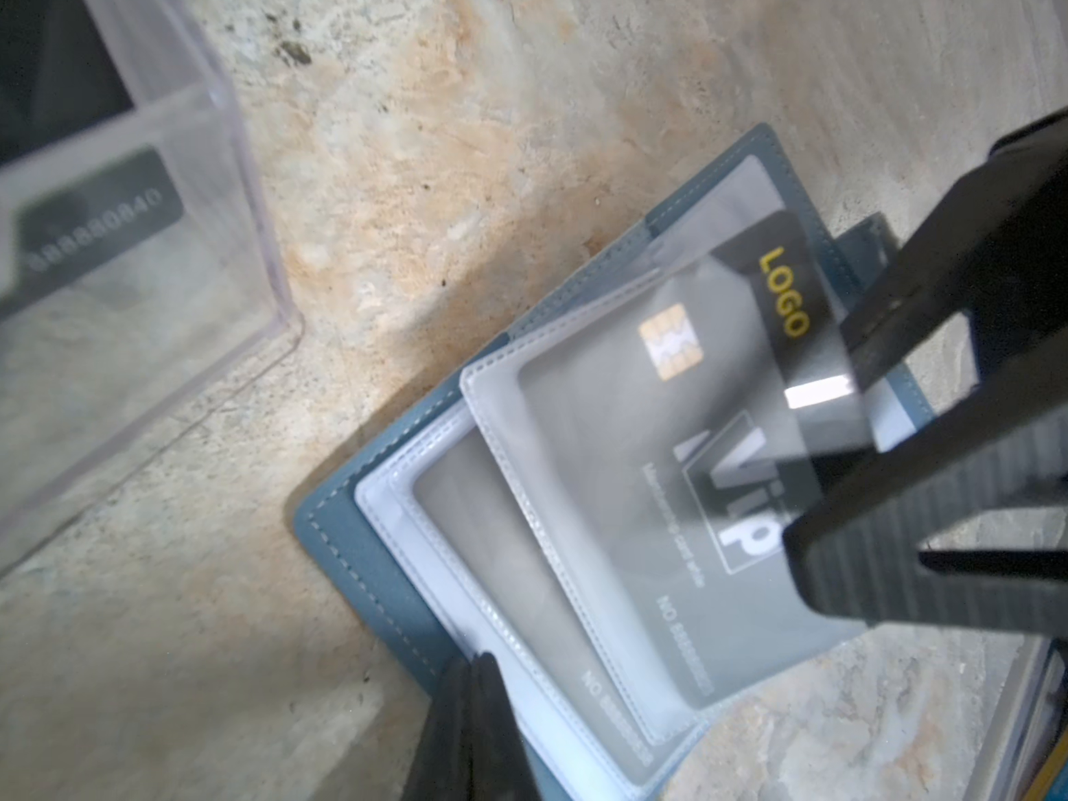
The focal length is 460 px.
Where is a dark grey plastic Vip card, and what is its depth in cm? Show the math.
Pixel: (667, 399)
Edge pixels: (651, 288), (815, 653)
Apparent size = √((815 - 651)² + (653 - 288)²) = 400 px
Physical size ≈ 7.8 cm
Depth = focal length × physical size / apparent size = 460 × 7.8 / 400 = 9.0 cm
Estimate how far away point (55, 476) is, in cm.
7.3
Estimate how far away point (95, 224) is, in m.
0.069
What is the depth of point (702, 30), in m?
0.158
